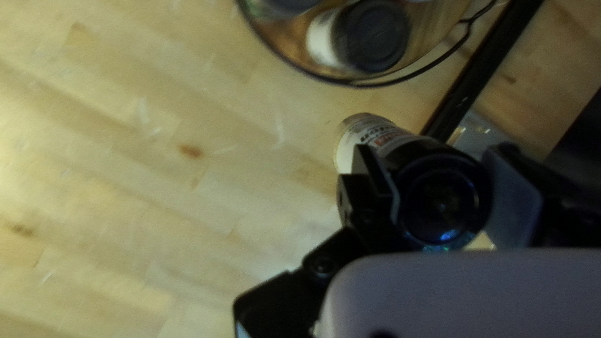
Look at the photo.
Measure the surface at (368, 176) to the surface at (183, 24), straight line. Tell me briefly.
=> Best guess: 25.5 centimeters.
Measure the surface at (160, 111) to the surface at (0, 201), straight line. Tell me briefly.
=> Best guess: 16.6 centimeters.
Measure the surface at (0, 249) to the surface at (65, 305), straight line. Tell me briefly.
=> Best guess: 8.2 centimeters.
Which of the two, the surface at (368, 176) or the surface at (183, 24), is further from the camera? Tell me briefly.
=> The surface at (183, 24) sits farther back.
Find the depth of the surface at (415, 211). Tell me briefly.
=> 11.8 centimeters from the camera.
Estimate the distance between the camera and the surface at (65, 305). Tell me briefly.
=> Approximately 37.4 centimeters.
